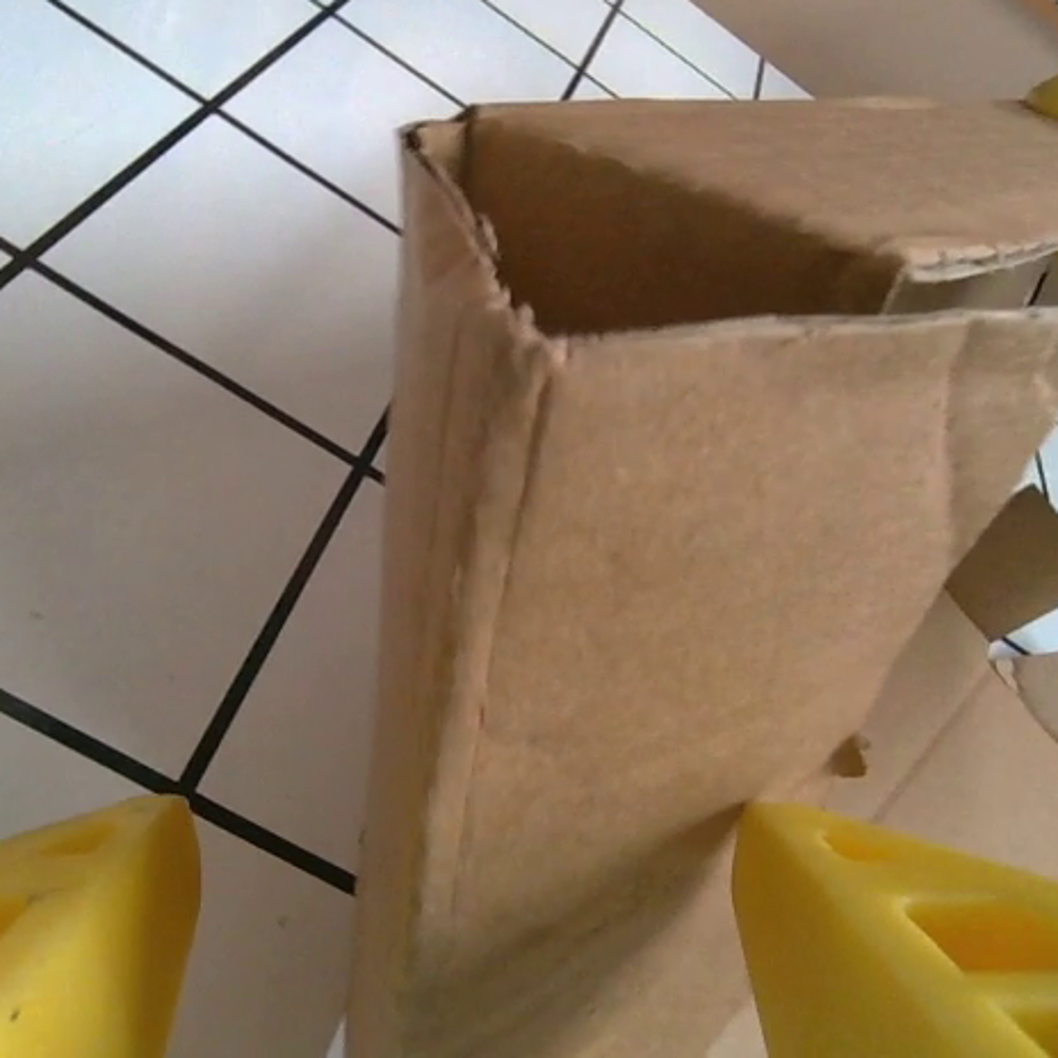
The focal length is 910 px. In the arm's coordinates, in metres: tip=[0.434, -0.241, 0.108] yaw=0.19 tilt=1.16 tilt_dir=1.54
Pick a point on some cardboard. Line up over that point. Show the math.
Cardboard: at (719, 413)
Spot straight below the gripper: (224, 993)
Error right in the image ≈ -0.009 m (measured parallel to the ground, though from here the point appears right of the landing spot)
Error up in the image ≈ 0.011 m
Image right, in the arm's axes = (cos(yaw), sin(yaw)) = (cos(0.19), sin(0.19)) = (0.982, 0.189)
Image up, in the arm's axes = (-sin(yaw), cos(yaw)) = (-0.189, 0.982)
Move = error right × image right + error up × image up = -0.009 × (0.982, 0.189) + 0.011 × (-0.189, 0.982) = (-0.011, 0.009) m
New position = tip + move = (0.434, -0.241) + (-0.011, 0.009) = (0.423, -0.232) m
Length of the move = √((-0.011)² + 0.009²) = 0.014 m
Already lined up (within 0.02 m)? 0.014 < 0.02, so yes
